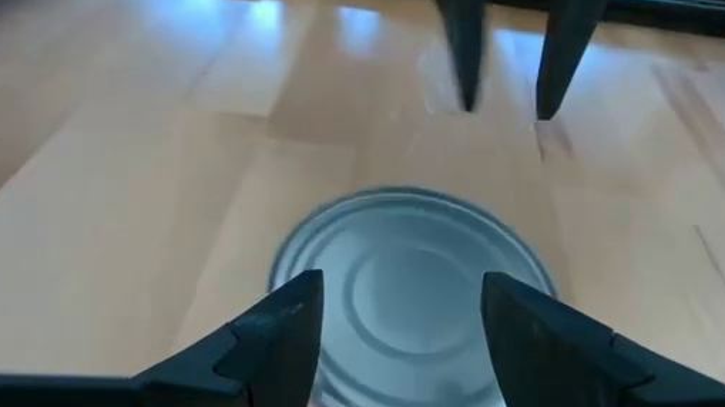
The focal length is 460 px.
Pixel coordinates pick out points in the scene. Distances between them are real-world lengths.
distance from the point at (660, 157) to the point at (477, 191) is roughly 11 cm
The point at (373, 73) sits 28 cm from the camera.
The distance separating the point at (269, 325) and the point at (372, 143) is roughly 17 cm.
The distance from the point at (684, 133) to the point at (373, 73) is 18 cm.
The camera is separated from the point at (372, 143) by 23 cm.
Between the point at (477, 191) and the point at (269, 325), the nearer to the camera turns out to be the point at (269, 325).
